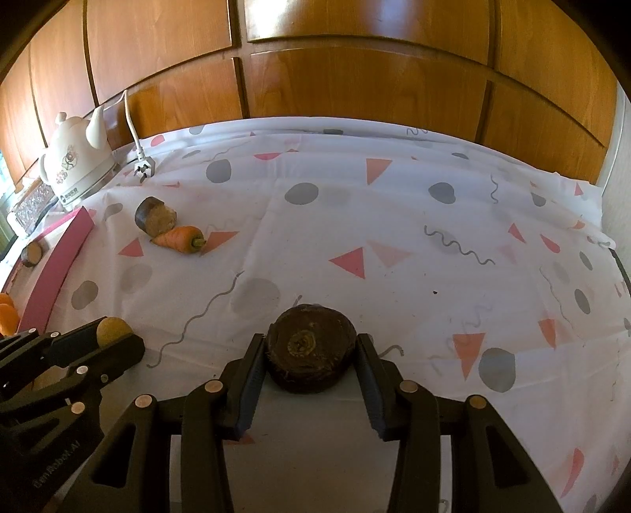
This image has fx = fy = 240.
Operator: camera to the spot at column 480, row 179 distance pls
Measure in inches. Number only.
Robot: 8
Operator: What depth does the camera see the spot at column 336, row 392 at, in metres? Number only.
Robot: 0.11
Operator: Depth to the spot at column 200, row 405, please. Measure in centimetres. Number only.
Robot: 6
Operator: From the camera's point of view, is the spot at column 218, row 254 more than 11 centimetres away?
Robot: yep
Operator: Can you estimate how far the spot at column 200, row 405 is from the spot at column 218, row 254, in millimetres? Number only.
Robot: 122
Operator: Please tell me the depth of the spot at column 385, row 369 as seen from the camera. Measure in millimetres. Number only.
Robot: 89
